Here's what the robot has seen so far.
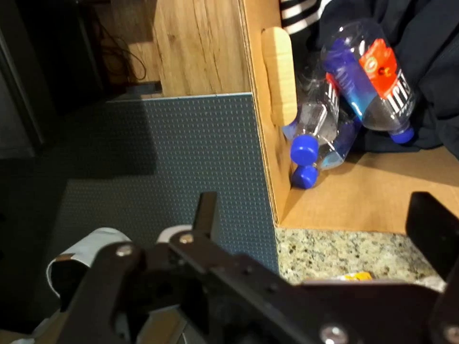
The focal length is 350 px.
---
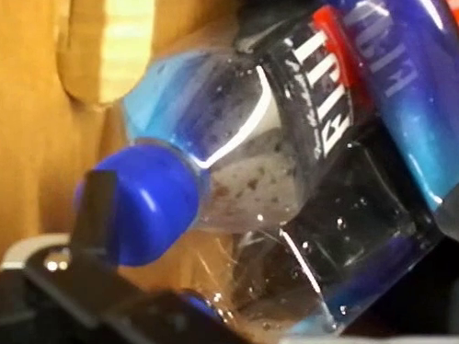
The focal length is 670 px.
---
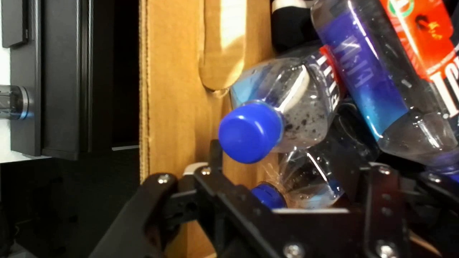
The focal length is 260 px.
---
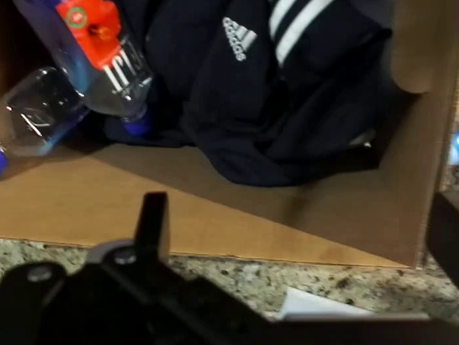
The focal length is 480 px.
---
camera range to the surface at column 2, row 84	0.47 m
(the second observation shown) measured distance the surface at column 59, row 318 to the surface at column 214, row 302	0.15 m
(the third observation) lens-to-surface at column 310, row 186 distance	0.20 m
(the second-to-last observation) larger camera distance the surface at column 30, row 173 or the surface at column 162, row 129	the surface at column 30, row 173
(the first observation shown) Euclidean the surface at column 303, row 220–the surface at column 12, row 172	2.19 m
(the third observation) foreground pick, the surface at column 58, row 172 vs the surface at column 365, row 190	the surface at column 365, row 190
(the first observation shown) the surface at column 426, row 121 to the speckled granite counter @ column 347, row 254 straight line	0.23 m
